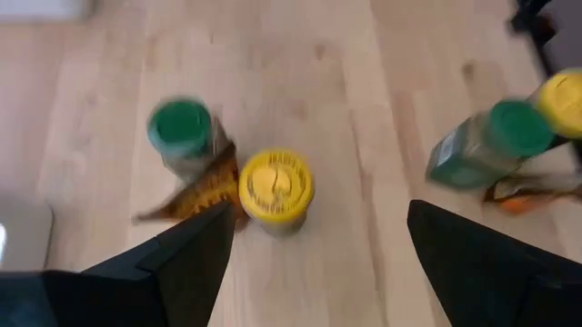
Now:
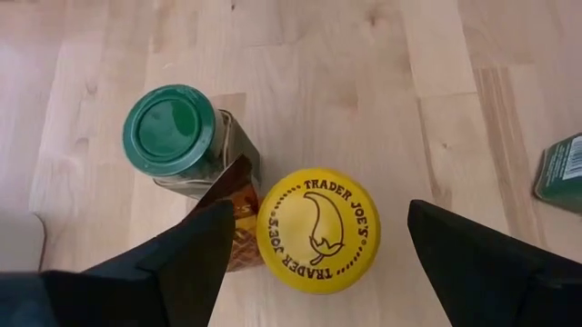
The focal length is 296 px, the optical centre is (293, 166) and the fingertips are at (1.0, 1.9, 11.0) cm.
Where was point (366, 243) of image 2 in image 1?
[304, 192]
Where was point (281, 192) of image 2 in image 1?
[254, 164]
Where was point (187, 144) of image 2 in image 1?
[192, 136]
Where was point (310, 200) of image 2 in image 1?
[271, 168]
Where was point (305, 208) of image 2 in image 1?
[268, 173]
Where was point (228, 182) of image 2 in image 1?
[218, 161]
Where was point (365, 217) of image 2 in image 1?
[304, 178]
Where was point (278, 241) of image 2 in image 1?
[252, 191]
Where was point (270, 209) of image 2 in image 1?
[247, 173]
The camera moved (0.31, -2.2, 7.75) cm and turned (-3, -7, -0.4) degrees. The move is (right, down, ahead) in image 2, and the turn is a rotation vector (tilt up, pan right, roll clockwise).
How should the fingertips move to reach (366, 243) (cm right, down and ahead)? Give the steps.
In image 1: (304, 192)
Lens distortion: small
Without the rotation = (304, 192) rotated by (3, 7, 0.4) degrees = (340, 177)
Shift in y = 177 - 243 = -66 px
Pixels from centre = 177 - 166 = 11 px
Depth = (focal length × move down - pixels from centre × move ahead) / shift = (296 × (-2.2) - 11 × 7.75) / (-66) = (-651.2 - 85.25) / (-66) = -736.45 / (-66) = 11.2 cm
Right of the camera = (x - centre x) × depth / focal length = (366 - 293) × 11.2 / 296 = 2.8 cm
Down from the camera = (y - centre y) × depth / focal length = (243 - 166) × 11.2 / 296 = 2.9 cm
From the fingertips = (right, down, depth) - fingertips = (2.8, 2.9, 11.2) - (1.0, 1.9, 11.0) = (1.8, 1.0, 0.2) cm
Would closing now pinch that exact spot? maybe
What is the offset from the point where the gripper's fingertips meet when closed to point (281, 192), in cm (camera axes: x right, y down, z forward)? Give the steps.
In image 1: (254, 164)
Lens distortion: small
Without the rotation = (254, 164) rotated by (3, 7, 0.4) degrees = (290, 148)
Shift in y = 148 - 192 = -44 px
Pixels from centre = 148 - 166 = -18 px
Depth = (focal length × move down - pixels from centre × move ahead) / shift = (296 × (-2.2) - (-18) × 7.75) / (-44) = (-651.2 - (-139.5)) / (-44) = -511.7 / (-44) = 11.6 cm
Right of the camera = (x - centre x) × depth / focal length = (281 - 293) × 11.6 / 296 = -0.5 cm
Down from the camera = (y - centre y) × depth / focal length = (192 - 166) × 11.6 / 296 = 1.0 cm
From the fingertips = (right, down, depth) - fingertips = (-0.5, 1.0, 11.6) - (1.0, 1.9, 11.0) = (-1.5, -0.9, 0.6) cm
Would closing now pinch that exact spot? maybe
